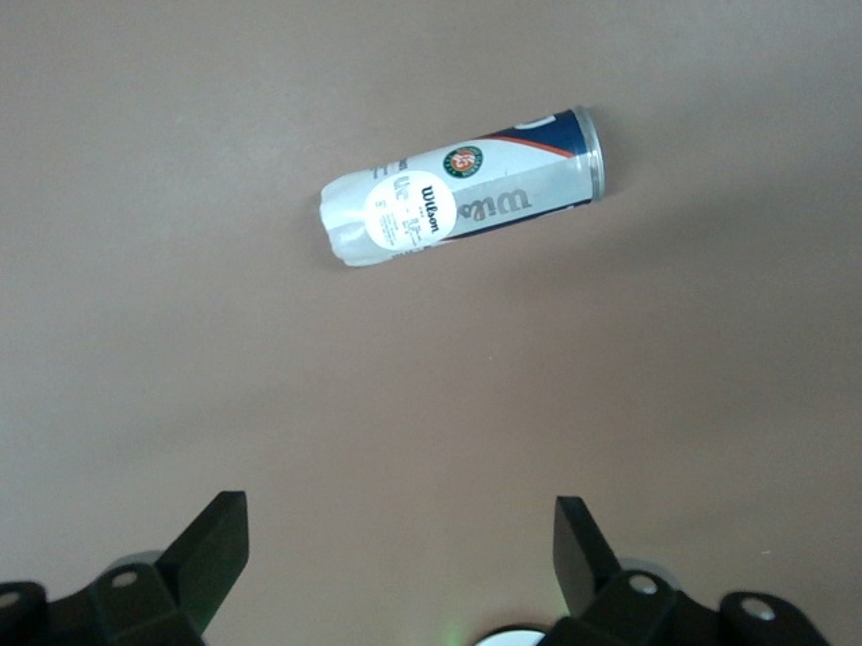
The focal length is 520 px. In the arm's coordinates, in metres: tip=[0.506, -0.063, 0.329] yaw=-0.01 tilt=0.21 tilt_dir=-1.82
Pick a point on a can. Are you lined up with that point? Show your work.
Can: at (534, 168)
Spot straight below the gripper: (441, 289)
Offset right in the picture ≈ 0.072 m
Offset up in the picture ≈ 0.107 m
Picture right, in the arm's axes = (cos(yaw), sin(yaw)) = (cos(-0.01), sin(-0.01)) = (1.000, -0.010)
Picture up, in the arm's axes = (-sin(yaw), cos(yaw)) = (0.010, 1.000)
Move = offset right · picture right + offset up · picture up = 0.072 · (1.000, -0.010) + 0.107 · (0.010, 1.000) = (0.073, 0.106) m
Target = tip + move = (0.506, -0.063) + (0.073, 0.106) = (0.579, 0.043) m
Length of the move = √(0.073² + 0.106²) = 0.129 m
Lined up (within 0.02 m)? 0.129 ≥ 0.02, so no
